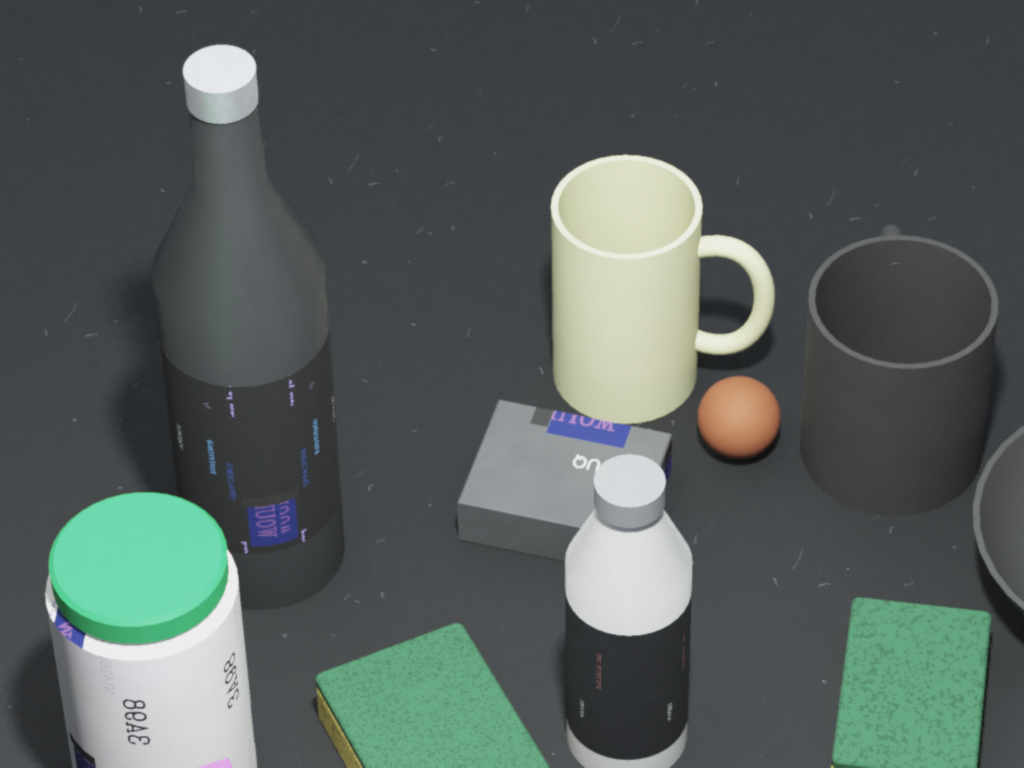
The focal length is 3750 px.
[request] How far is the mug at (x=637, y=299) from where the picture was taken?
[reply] Approximately 5.8 ft.
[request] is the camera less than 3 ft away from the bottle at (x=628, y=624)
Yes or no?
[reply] No.
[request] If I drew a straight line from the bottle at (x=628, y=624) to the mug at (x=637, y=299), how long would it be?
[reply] Approximately 0.7 ft.
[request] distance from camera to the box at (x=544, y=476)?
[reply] Approximately 5.8 ft.
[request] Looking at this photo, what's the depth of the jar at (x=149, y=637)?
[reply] Approximately 5.1 ft.
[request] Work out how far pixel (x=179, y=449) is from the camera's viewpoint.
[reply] Approximately 5.6 ft.
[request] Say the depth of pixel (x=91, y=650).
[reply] Approximately 5.1 ft.
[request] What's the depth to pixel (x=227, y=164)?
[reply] Approximately 5.2 ft.
